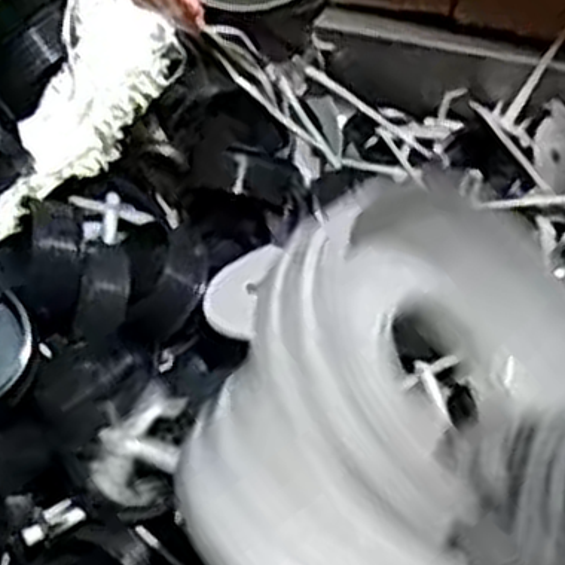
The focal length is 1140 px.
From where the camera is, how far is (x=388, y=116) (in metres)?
0.890

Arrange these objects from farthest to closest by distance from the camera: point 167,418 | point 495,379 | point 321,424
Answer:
point 167,418, point 495,379, point 321,424

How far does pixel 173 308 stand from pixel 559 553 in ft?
1.135

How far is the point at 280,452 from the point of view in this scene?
1.313ft

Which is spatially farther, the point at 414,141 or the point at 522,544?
the point at 414,141

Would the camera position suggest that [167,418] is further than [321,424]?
Yes

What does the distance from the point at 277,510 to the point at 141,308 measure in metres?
0.271

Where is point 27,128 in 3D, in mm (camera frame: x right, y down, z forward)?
(-157, -94, 710)

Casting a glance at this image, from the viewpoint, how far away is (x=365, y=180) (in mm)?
761

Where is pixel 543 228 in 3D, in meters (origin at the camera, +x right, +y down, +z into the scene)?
(0.188, -0.039, 0.815)

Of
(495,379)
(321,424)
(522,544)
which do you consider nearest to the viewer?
(522,544)

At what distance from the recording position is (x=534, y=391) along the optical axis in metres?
0.474

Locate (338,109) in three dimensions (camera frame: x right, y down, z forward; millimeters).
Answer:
(43, -134, 886)

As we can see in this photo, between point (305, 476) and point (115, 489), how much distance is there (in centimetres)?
18.5

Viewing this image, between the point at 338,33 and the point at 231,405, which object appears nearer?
the point at 231,405

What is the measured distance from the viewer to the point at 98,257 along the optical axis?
64.9 cm

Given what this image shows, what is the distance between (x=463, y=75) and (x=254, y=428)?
1.745 feet

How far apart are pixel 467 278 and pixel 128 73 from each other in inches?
11.96

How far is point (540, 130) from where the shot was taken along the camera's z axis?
830 mm

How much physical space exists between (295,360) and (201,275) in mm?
260

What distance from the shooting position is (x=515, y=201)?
0.818 meters

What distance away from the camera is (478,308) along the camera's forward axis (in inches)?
19.18

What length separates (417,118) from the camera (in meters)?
0.889
